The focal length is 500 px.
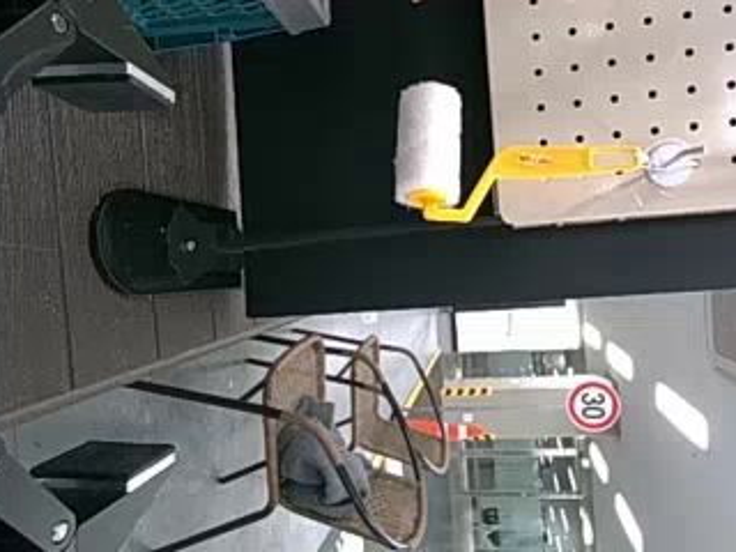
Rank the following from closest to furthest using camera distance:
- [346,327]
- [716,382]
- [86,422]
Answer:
[86,422]
[346,327]
[716,382]

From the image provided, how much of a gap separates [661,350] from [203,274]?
16.044 ft

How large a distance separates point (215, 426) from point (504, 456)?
12.965 feet

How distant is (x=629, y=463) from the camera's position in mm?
4624

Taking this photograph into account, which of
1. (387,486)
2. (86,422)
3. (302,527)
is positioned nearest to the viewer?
(86,422)

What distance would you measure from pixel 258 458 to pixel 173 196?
1.88 m

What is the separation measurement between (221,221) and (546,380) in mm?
5017

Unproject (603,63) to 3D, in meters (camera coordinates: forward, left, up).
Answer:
(0.392, -0.193, 0.175)

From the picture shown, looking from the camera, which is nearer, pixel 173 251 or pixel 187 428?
pixel 173 251

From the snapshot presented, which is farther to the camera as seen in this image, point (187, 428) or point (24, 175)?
point (187, 428)

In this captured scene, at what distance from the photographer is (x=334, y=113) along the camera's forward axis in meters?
0.51

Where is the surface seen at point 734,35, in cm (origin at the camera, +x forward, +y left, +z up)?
(36.5, -28.7, 18.9)

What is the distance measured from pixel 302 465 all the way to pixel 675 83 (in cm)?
119.2

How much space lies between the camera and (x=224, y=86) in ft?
1.74

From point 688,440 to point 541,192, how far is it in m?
4.50

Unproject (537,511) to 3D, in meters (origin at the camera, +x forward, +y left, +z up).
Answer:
(4.927, -1.716, -2.392)

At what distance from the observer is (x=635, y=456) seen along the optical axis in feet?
14.86

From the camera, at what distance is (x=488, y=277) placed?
0.46m

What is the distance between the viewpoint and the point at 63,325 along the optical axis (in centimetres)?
34.1

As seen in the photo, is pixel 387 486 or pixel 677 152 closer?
pixel 677 152

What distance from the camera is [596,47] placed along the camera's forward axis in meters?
0.39

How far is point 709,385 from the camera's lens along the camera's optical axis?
372.9cm

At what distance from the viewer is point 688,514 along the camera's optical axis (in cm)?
383.7
